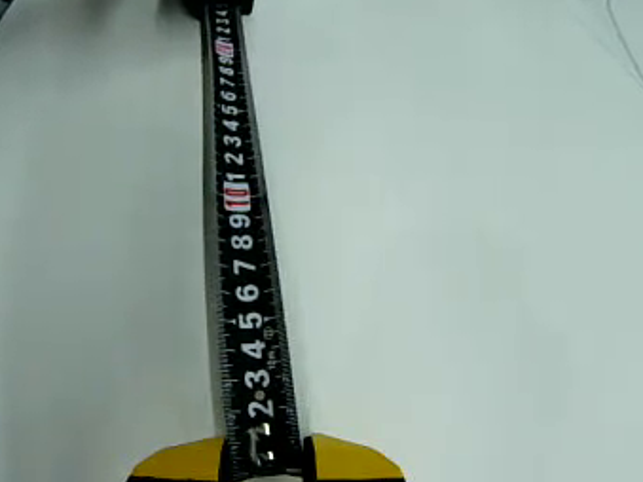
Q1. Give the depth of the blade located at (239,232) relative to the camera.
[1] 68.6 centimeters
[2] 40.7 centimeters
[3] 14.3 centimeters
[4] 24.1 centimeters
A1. 3

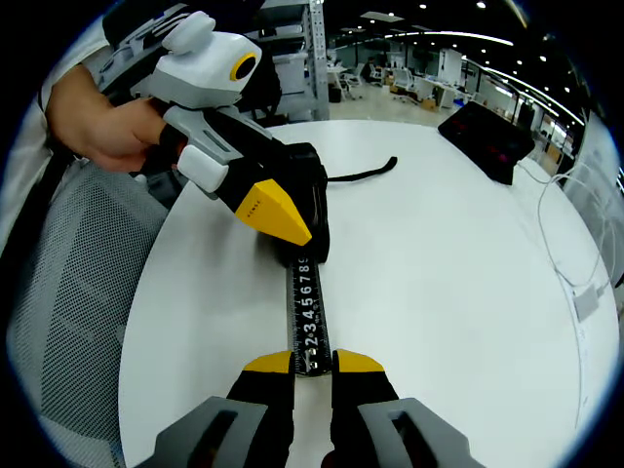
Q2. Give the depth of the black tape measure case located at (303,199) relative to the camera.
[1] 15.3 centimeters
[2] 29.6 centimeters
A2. 1

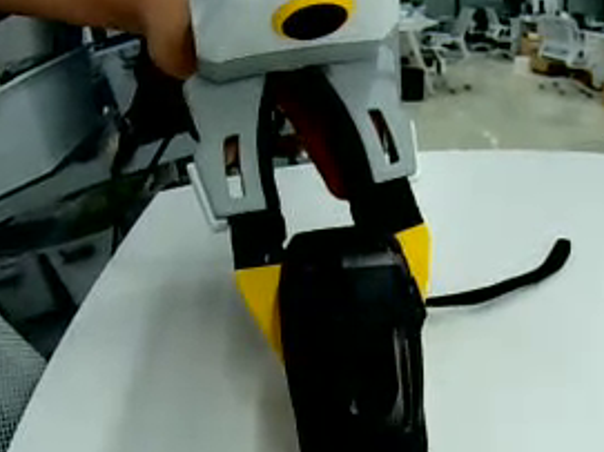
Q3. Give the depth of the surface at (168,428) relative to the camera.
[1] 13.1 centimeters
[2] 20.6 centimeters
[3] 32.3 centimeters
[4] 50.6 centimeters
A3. 2

